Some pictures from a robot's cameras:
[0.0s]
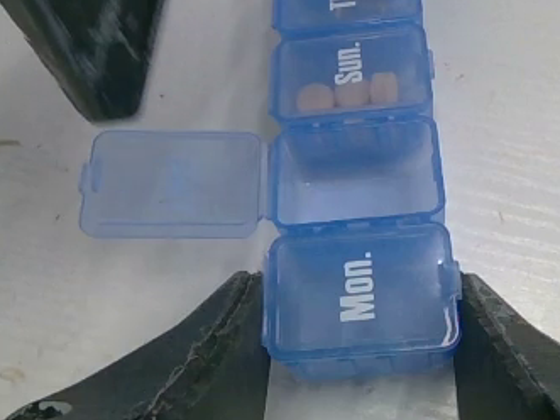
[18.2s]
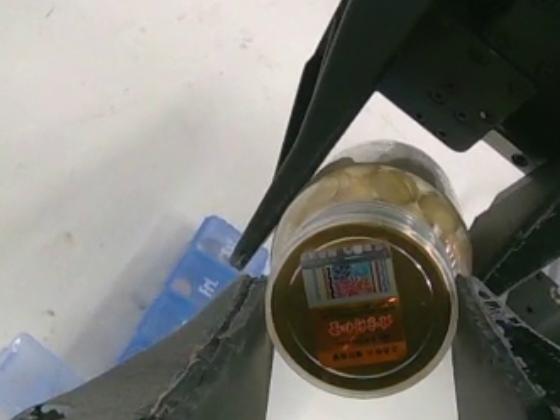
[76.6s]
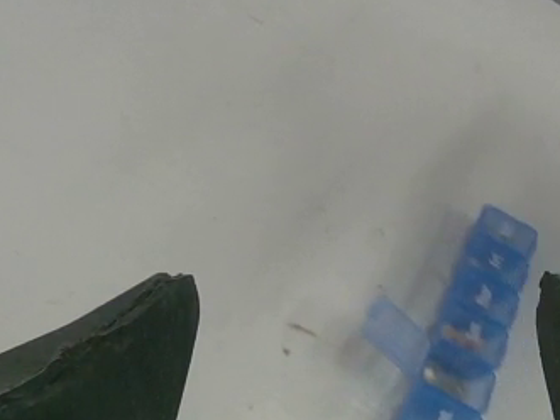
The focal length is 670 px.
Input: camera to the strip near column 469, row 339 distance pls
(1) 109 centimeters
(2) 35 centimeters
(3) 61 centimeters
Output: 2
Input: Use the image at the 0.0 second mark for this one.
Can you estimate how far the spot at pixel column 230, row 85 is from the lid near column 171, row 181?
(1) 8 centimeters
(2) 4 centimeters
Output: 2
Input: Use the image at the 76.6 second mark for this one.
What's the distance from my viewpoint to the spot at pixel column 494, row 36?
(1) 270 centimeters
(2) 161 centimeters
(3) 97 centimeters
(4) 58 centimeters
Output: 4
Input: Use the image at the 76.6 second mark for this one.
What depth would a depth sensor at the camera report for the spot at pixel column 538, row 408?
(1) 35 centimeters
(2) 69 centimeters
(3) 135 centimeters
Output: 1
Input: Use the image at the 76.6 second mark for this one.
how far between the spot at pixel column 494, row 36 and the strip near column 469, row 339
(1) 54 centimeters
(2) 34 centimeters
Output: 2
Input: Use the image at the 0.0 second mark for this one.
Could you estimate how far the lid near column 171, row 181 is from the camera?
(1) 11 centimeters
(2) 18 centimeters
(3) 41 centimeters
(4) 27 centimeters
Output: 2
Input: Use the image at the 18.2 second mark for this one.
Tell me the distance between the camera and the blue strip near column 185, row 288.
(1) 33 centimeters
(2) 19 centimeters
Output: 1
